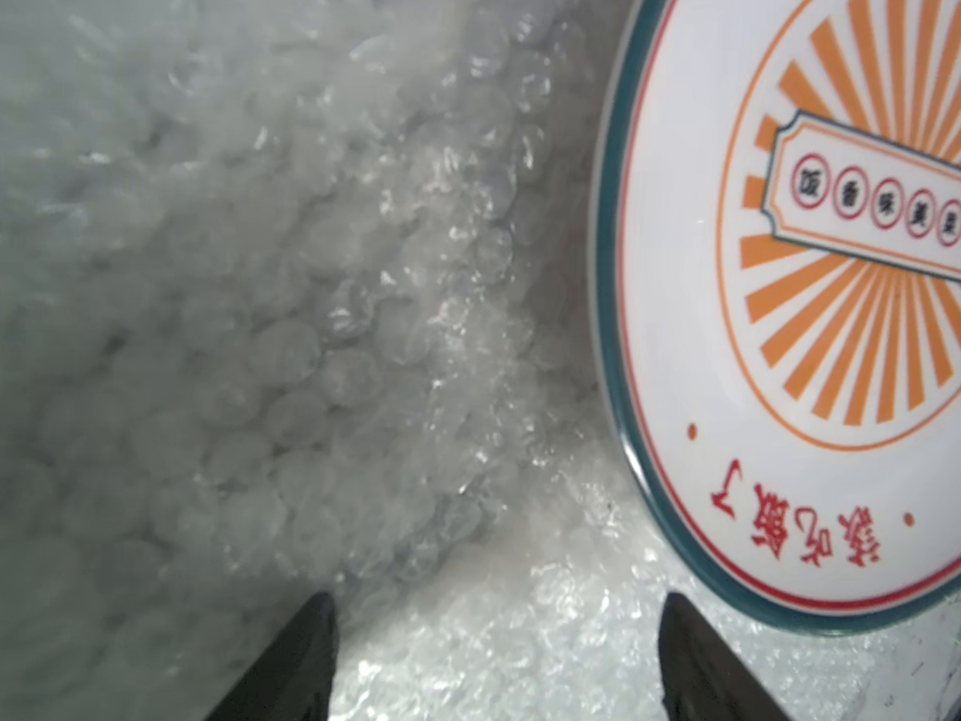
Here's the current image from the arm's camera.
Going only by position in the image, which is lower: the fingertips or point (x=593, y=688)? In the image, point (x=593, y=688) appears lower than the fingertips.
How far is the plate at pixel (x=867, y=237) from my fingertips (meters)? About 0.116m straight-line.
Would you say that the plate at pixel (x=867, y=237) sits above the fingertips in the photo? Yes.
